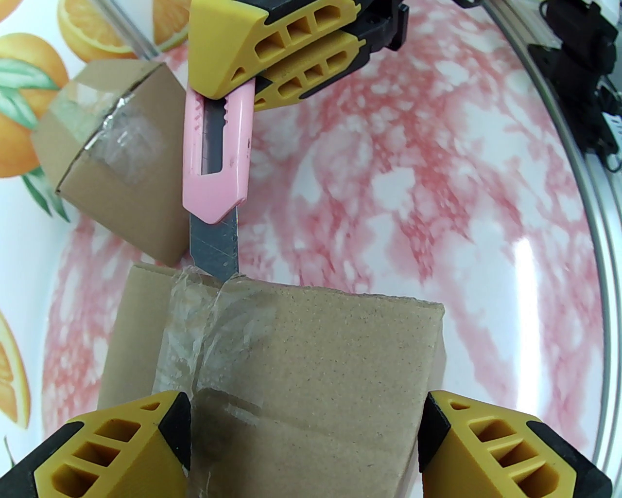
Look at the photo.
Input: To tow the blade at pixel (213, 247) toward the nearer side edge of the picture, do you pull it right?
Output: No
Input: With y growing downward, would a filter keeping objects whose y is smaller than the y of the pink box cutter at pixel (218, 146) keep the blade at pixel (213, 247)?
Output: No
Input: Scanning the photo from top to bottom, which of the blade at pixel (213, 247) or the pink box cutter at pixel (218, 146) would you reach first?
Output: The pink box cutter
